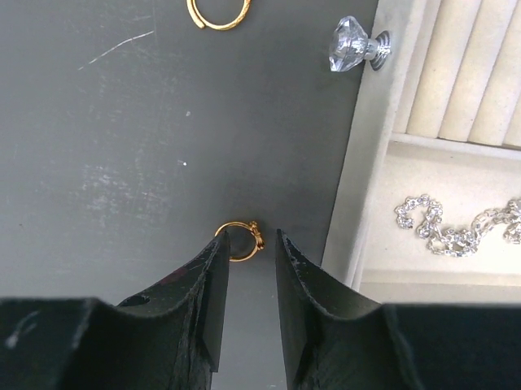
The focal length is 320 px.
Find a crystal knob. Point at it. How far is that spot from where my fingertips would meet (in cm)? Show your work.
Where the fingertips would meet: at (252, 240), depth ≈ 14.9 cm
Crystal knob: at (352, 46), depth ≈ 11.2 cm
Forward = object depth - fingertip depth = 11.2 - 14.9 = -3.7 cm
Right of the fingertips ≈ 3.6 cm
Down from the fingertips ≈ -7.4 cm
Total distance = sqrt(forward^2 + right^2 + down^2) = sqrt((-3.7)^2 + 3.6^2 + (-7.4)^2) = 9.0 cm
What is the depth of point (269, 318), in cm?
17.6
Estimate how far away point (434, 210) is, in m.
0.157
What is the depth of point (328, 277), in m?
0.096
